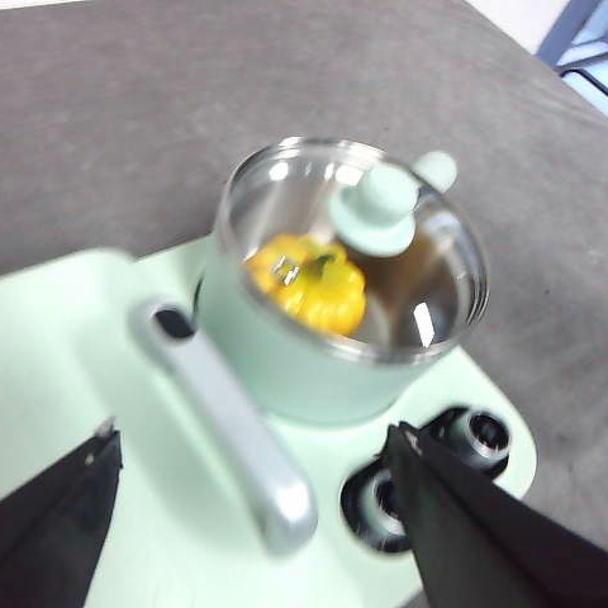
To center on the lid seen at <341, 203>, the arm must translate right.
The forward distance from the fingertips along the gripper's axis to the lid seen at <341, 203> is 20 cm.
Pointing the TCP at the lid seen at <341, 203> means moving it in the image up.
